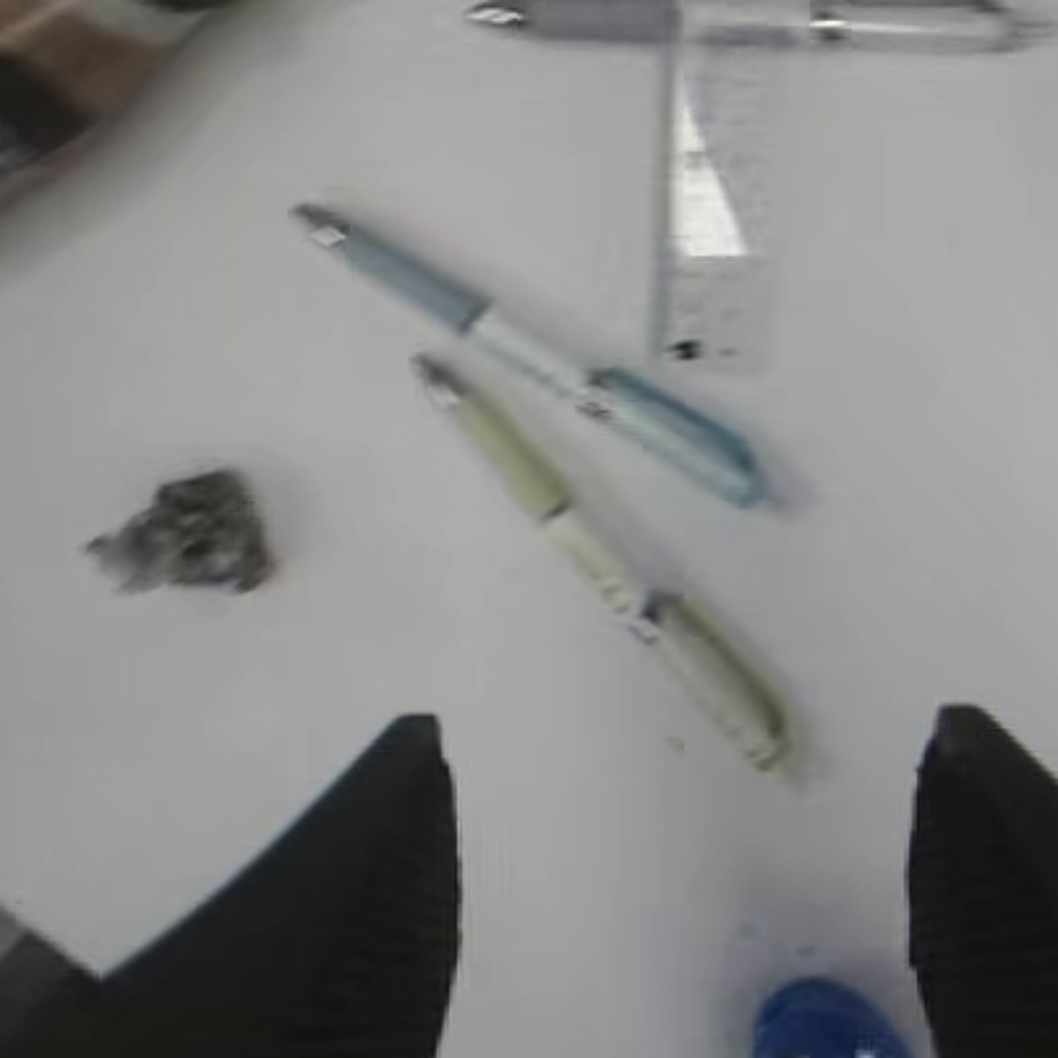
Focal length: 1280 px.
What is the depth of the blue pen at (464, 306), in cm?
33.3
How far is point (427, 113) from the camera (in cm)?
33.9
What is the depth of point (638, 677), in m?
0.34
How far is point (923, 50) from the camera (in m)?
0.33
